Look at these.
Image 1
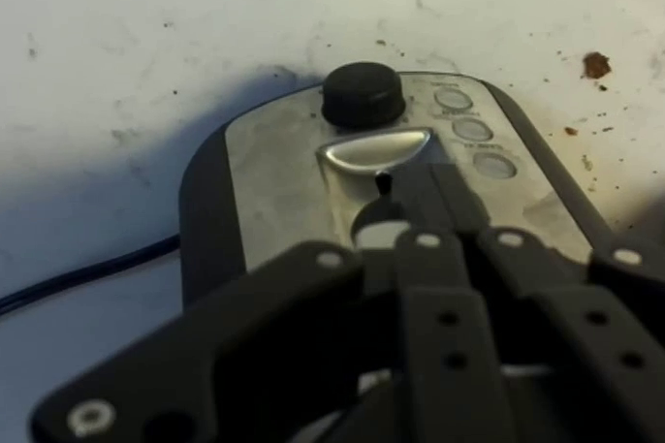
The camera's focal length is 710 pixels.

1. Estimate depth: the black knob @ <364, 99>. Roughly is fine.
0.24 metres from the camera.
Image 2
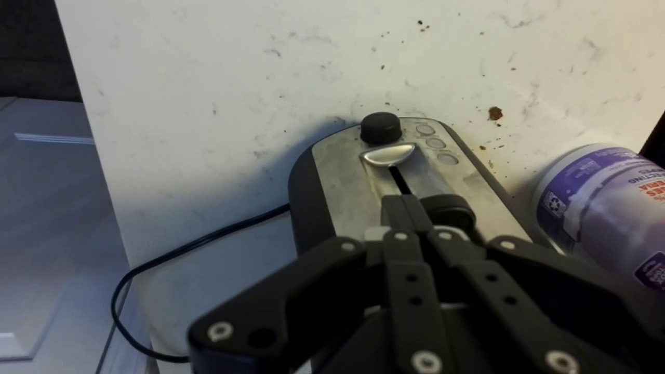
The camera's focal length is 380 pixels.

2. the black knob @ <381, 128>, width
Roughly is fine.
Looks like 0.03 metres.
